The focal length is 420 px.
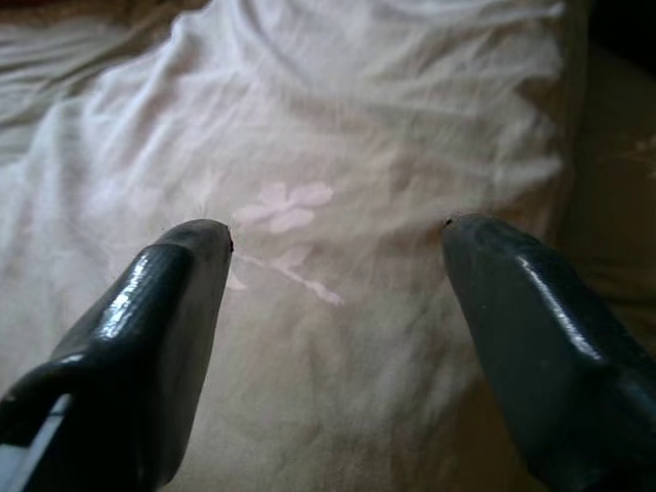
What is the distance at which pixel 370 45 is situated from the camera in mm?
266

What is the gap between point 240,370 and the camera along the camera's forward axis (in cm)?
13.7

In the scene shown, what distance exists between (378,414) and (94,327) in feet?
0.294

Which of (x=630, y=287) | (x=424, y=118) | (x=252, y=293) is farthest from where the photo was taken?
(x=630, y=287)

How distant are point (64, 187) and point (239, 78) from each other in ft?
0.430

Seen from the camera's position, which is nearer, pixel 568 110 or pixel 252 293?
pixel 252 293

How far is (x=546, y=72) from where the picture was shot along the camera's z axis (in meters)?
0.228

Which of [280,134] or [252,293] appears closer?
[252,293]

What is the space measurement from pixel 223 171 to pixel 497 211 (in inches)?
5.32

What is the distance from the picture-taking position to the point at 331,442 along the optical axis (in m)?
0.119

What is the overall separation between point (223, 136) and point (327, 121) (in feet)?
0.211

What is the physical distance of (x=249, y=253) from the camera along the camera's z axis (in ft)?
0.565

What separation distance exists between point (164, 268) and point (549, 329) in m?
0.062

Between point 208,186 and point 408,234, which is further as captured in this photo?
point 208,186

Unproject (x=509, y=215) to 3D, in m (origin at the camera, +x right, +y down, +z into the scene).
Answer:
(0.074, -0.012, 0.166)

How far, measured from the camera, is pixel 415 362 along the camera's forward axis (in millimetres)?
130

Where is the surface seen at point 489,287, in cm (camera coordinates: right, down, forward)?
(3.2, 0.8, 8.0)

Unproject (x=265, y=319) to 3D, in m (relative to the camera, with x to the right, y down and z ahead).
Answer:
(-0.022, 0.027, 0.148)

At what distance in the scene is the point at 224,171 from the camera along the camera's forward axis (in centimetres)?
21.5

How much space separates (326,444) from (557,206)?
14.2 cm

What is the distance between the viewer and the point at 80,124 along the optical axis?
0.288 meters

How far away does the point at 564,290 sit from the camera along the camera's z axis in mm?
63

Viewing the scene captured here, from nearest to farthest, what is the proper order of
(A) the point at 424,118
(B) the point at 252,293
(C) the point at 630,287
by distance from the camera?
(B) the point at 252,293, (A) the point at 424,118, (C) the point at 630,287
